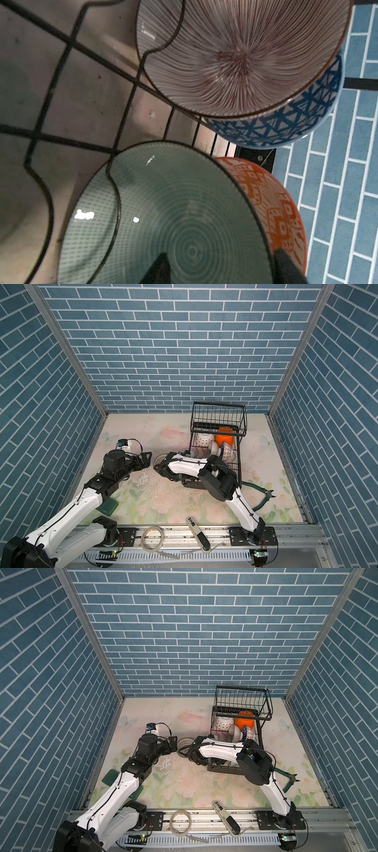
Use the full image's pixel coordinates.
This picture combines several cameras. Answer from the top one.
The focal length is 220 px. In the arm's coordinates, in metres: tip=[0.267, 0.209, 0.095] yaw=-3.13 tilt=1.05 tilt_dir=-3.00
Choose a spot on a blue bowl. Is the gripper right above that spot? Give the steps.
Blue bowl: pixel (271, 126)
Going straight down, the gripper lands at: (119, 211)
Gap right in the picture ~ 0.098 m
Gap up in the picture ~ 0.029 m
Picture right, in the arm's axes = (cos(yaw), sin(yaw)) = (cos(-3.13), sin(-3.13)) = (-1.000, -0.012)
Picture up, in the arm's axes = (-sin(yaw), cos(yaw)) = (0.012, -1.000)
Move = gap right * picture right + gap up * picture up = 0.098 * (-1.000, -0.012) + 0.029 * (0.012, -1.000) = (-0.098, -0.030) m
New position = tip + move = (0.267, 0.209) + (-0.098, -0.030) = (0.169, 0.179) m
Distance to move = sqrt((-0.098)**2 + (-0.030)**2) = 0.102 m
Lined up (within 0.02 m)? 0.102 >= 0.02, so no
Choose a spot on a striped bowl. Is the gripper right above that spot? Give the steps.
Striped bowl: pixel (238, 36)
Going straight down, the gripper lands at: (119, 211)
Gap right in the picture ~ 0.094 m
Gap up in the picture ~ 0.090 m
Picture right, in the arm's axes = (cos(yaw), sin(yaw)) = (cos(-3.13), sin(-3.13)) = (-1.000, -0.012)
Picture up, in the arm's axes = (-sin(yaw), cos(yaw)) = (0.012, -1.000)
Move = gap right * picture right + gap up * picture up = 0.094 * (-1.000, -0.012) + 0.090 * (0.012, -1.000) = (-0.093, -0.091) m
New position = tip + move = (0.267, 0.209) + (-0.093, -0.091) = (0.174, 0.118) m
Distance to move = sqrt((-0.093)**2 + (-0.091)**2) = 0.130 m
Lined up (within 0.02 m)? 0.130 >= 0.02, so no
